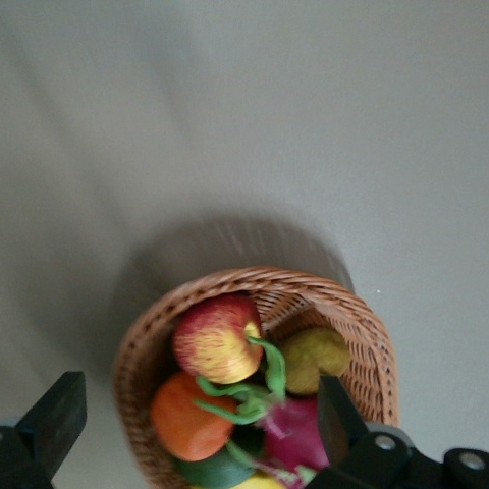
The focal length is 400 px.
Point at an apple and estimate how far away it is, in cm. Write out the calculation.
Pixel: (211, 346)
Edge pixels: (214, 297), (219, 382)
Size in pixels = sqrt((219 - 214)^2 + (382 - 297)^2) = 85 px
True size: about 6.6 cm
Depth = focal length * true size / size in pixels = 400 * 6.6 / 85 = 31.1 cm
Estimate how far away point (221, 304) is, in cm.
30.5
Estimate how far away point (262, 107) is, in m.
0.31
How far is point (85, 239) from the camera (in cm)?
34.5
